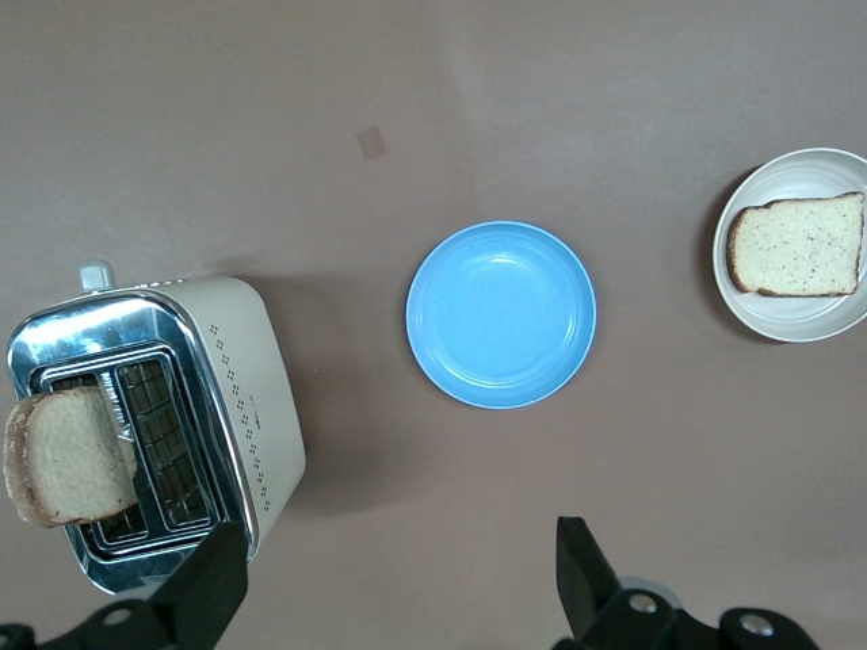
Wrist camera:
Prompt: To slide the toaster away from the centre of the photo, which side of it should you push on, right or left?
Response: right

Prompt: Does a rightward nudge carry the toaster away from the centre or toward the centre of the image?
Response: toward the centre

